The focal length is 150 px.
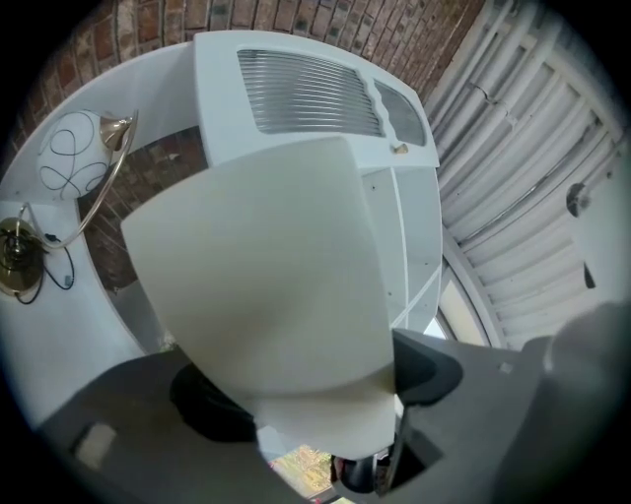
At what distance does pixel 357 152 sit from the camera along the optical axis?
0.19 m

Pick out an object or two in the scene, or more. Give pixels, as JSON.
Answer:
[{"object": "board", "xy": [267, 277]}]

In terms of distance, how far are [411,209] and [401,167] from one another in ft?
0.98

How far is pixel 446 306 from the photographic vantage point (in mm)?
1142

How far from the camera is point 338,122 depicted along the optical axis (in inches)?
6.94

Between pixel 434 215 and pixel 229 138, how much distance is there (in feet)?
2.04

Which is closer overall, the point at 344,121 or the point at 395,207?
the point at 344,121

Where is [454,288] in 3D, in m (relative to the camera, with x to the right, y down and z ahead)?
(1.215, 0.319, 1.032)

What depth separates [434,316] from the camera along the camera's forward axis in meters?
0.58

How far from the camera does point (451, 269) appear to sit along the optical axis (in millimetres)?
1099

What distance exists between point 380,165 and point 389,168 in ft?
0.19

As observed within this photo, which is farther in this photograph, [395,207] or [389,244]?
[389,244]

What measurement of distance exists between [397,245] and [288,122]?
12.61 inches

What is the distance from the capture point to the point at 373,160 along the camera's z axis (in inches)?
8.29

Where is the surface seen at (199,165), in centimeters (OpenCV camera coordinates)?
(-41.7, -31.1, 40.0)

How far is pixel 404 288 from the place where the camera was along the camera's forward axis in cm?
35.2

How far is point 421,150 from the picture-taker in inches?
11.83
